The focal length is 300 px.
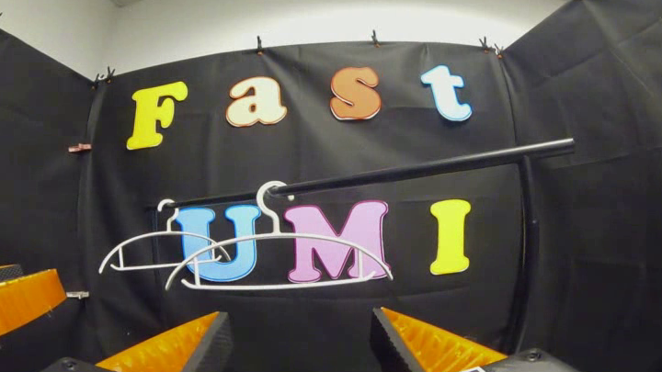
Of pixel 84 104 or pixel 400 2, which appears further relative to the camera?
pixel 400 2

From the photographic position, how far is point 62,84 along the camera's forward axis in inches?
31.27

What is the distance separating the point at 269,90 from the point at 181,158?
1.371ft

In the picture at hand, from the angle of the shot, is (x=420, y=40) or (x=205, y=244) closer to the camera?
(x=205, y=244)

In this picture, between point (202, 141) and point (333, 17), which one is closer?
point (202, 141)

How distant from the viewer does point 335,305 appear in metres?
0.847

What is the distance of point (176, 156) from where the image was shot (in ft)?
3.033

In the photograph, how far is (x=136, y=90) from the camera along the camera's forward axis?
0.969 meters

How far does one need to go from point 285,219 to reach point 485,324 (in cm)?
83.0

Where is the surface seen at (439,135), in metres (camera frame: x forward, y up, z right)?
(0.964, 0.195, 0.383)

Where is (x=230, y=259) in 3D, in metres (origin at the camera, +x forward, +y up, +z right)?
(0.860, -0.265, -0.310)

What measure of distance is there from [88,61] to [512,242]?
7.886 ft

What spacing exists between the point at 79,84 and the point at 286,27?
3.369ft

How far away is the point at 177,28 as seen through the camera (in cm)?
121.8

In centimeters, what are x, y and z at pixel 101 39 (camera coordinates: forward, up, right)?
(126.5, 112.1, -148.3)

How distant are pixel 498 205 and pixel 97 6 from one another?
2679 millimetres

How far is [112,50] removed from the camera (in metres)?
1.219

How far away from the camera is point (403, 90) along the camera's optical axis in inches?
39.20

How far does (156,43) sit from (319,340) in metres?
1.737

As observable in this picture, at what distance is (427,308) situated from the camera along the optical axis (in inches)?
33.31

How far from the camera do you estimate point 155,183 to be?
35.51 inches
